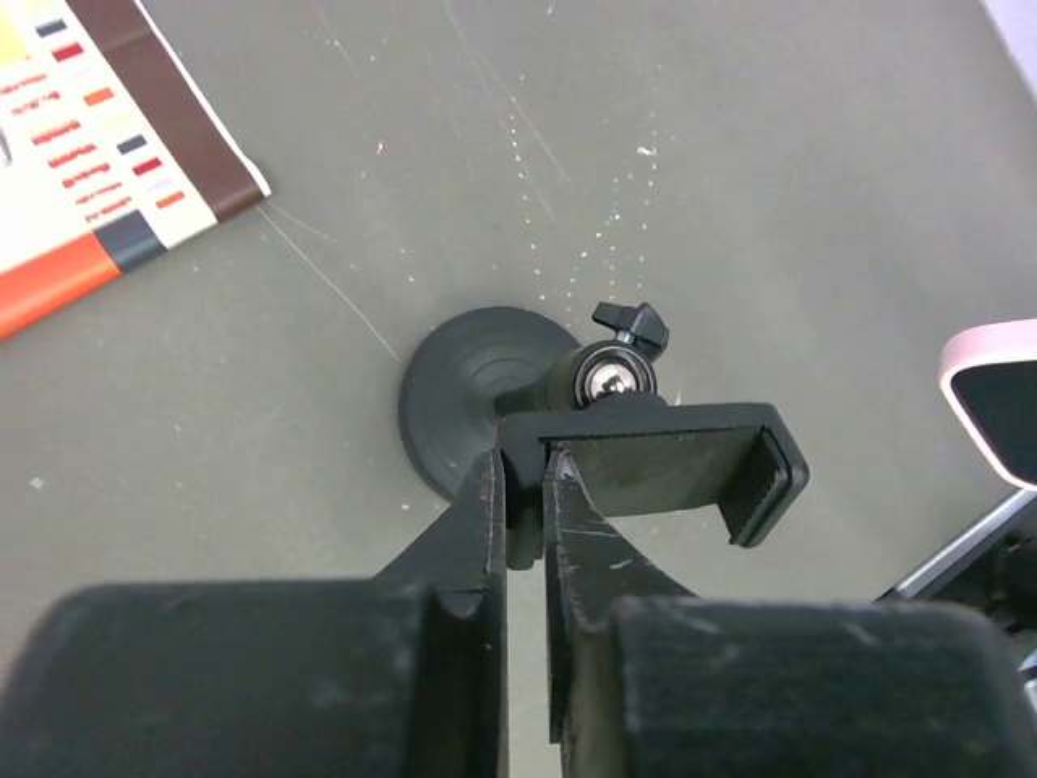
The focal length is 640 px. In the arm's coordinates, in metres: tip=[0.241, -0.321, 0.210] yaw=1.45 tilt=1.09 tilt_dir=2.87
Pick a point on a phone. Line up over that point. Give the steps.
Phone: at (989, 365)
Where the gripper would land: (441, 496)
Error right in the image ≈ 0.111 m
Error up in the image ≈ 0.025 m
Image right, in the arm's axes = (cos(yaw), sin(yaw)) = (cos(1.45), sin(1.45)) = (0.121, 0.993)
Image up, in the arm's axes = (-sin(yaw), cos(yaw)) = (-0.993, 0.121)
Move = error right × image right + error up × image up = 0.111 × (0.121, 0.993) + 0.025 × (-0.993, 0.121) = (-0.011, 0.113) m
New position = tip + move = (0.241, -0.321) + (-0.011, 0.113) = (0.230, -0.208) m
Length of the move = √((-0.011)² + 0.113²) = 0.114 m
Lined up already (within 0.02 m)? 0.114 ≥ 0.02, so no
